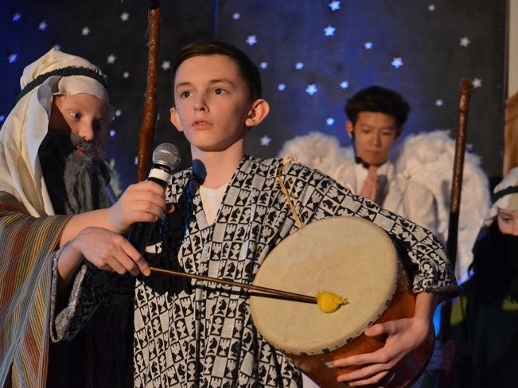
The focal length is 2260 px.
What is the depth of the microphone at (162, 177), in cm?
388.7
